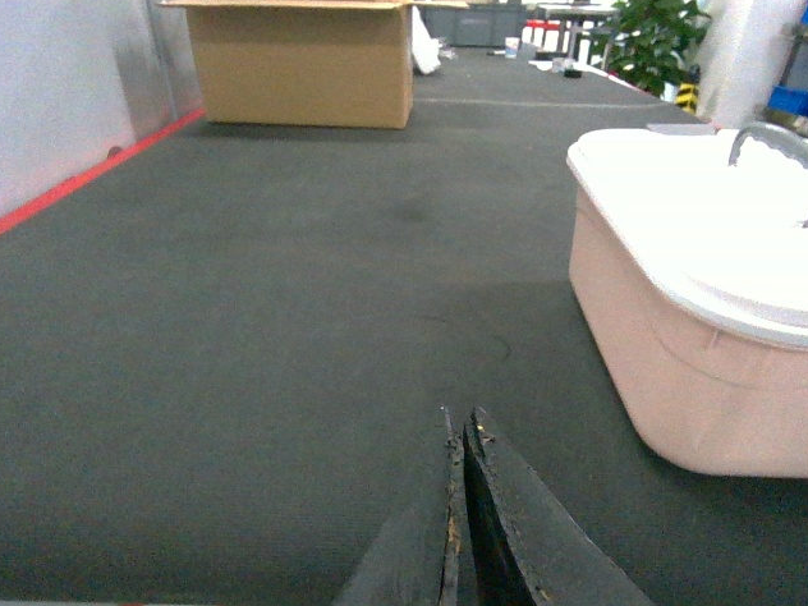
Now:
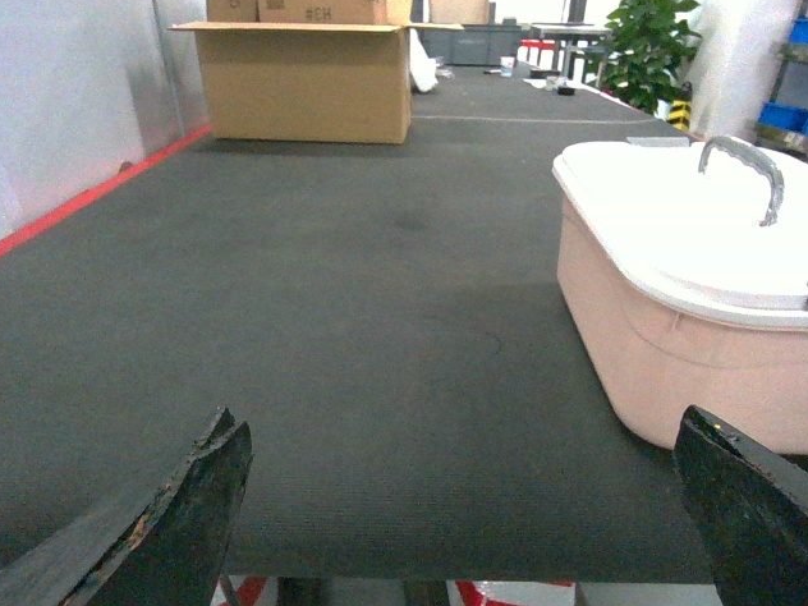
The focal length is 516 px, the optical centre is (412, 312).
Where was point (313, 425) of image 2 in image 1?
[307, 440]
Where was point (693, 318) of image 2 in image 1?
[732, 336]
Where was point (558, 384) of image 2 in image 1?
[571, 394]
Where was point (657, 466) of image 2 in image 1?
[682, 489]
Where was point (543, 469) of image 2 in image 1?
[558, 493]
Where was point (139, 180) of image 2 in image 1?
[128, 167]
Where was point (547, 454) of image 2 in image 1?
[562, 475]
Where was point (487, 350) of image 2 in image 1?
[495, 356]
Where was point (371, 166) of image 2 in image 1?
[371, 152]
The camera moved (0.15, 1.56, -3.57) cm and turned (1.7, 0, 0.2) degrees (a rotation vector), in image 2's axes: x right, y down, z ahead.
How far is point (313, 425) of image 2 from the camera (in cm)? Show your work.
In image 1: (307, 440)
Lens distortion: small
With the camera's turn undone = (307, 440) rotated by (-1.7, 0, -0.2) degrees = (307, 457)
Parallax in y = 457 - 425 = 32 px
Pixels from centre = 457 - 312 = 145 px
Depth = (focal length · move down - pixels from centre · move ahead) / parallax = (516 · 1.56 - 145 · (-3.57)) / 32 = (804.96 - (-517.65)) / 32 = 1322.61 / 32 = 41.3 cm
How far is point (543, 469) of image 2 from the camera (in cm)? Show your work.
In image 1: (558, 493)
Lens distortion: small
With the camera's turn undone = (558, 493) rotated by (-1.7, 0, -0.2) degrees = (560, 510)
Parallax in y = 510 - 469 = 41 px
Pixels from centre = 510 - 312 = 198 px
Depth = (focal length · move down - pixels from centre · move ahead) / parallax = (516 · 1.56 - 198 · (-3.57)) / 41 = (804.96 - (-706.86)) / 41 = 1511.82 / 41 = 36.9 cm
